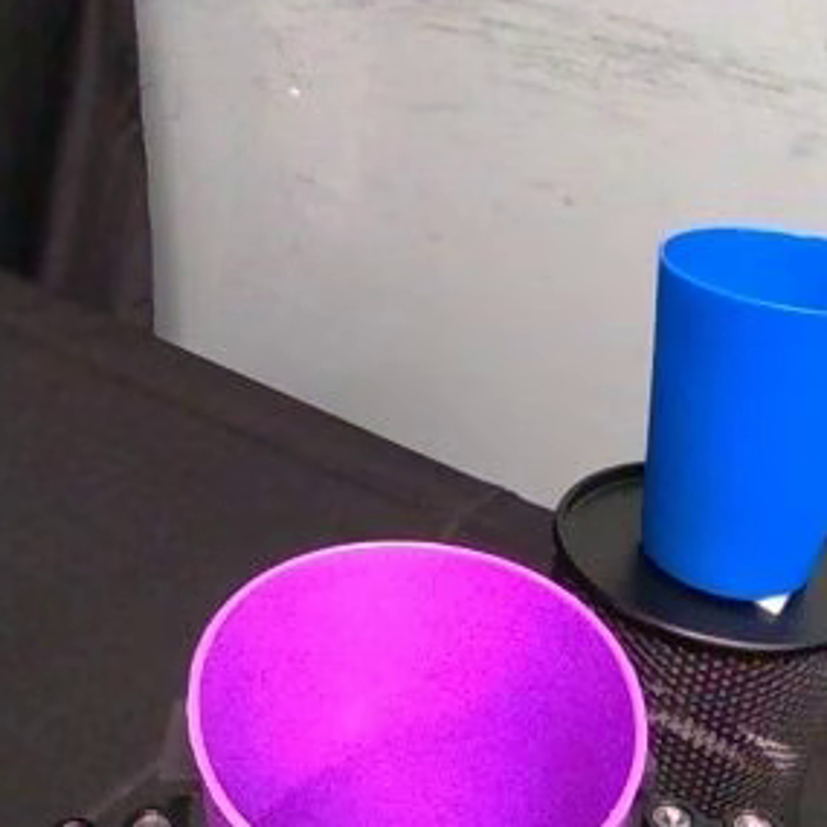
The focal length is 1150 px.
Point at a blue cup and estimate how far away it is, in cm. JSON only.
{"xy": [787, 332], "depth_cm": 24.7}
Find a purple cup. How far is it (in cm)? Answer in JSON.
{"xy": [419, 723], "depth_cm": 16.8}
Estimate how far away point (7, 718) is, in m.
0.37
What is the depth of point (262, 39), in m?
0.89
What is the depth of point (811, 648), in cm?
27.0
